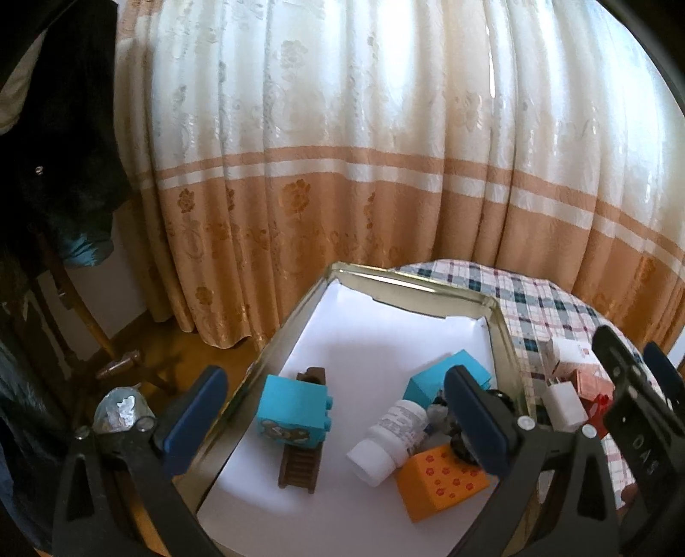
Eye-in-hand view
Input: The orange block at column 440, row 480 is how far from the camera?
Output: 10.6 centimeters or so.
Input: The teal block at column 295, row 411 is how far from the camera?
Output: 13.5 centimeters or so.
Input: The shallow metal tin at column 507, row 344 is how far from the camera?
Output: 19.8 centimeters or so.
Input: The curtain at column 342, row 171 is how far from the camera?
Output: 49.5 centimeters or so.
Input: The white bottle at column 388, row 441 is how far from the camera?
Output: 13.5 centimeters or so.
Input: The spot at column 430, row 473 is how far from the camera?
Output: 11.1 centimeters or so.
